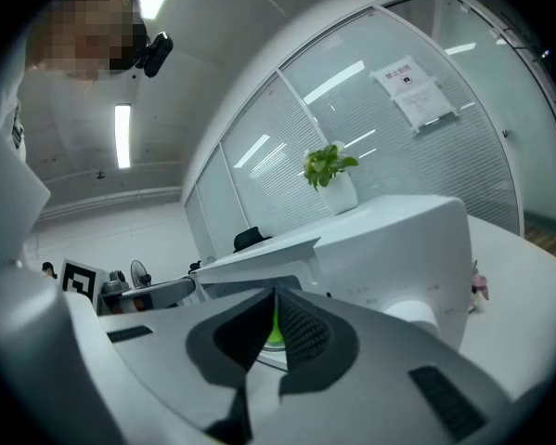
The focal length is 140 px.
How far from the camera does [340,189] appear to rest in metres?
0.229

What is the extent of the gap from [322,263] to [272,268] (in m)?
0.083

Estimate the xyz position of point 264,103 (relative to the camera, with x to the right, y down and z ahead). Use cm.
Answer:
(-13.6, -112.9, 107.8)

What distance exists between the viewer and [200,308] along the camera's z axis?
0.205 ft

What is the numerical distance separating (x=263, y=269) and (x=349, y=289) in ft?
0.357

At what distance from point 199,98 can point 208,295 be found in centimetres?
294.3

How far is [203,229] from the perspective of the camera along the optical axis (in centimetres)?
241.5

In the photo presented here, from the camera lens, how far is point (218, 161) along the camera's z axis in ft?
5.514

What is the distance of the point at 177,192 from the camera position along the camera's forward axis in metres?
2.826

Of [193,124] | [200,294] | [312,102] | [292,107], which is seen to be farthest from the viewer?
[193,124]

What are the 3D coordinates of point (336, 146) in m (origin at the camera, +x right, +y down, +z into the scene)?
(0.109, -0.141, 0.227)

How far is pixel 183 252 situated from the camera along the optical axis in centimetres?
277.4

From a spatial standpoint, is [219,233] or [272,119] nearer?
[272,119]

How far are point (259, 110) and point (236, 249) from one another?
141.9 centimetres

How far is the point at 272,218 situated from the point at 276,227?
0.279 ft

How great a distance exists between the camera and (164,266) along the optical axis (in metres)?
2.462

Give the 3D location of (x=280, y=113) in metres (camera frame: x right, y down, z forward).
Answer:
(0.021, -0.923, 1.002)

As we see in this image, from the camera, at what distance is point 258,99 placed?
1106 millimetres

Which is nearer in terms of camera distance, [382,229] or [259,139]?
[382,229]

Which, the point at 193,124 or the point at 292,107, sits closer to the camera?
the point at 292,107

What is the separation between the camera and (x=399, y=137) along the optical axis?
0.572 metres

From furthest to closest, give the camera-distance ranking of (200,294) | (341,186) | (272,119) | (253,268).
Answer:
(272,119) > (200,294) > (341,186) > (253,268)

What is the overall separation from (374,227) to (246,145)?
153.2cm
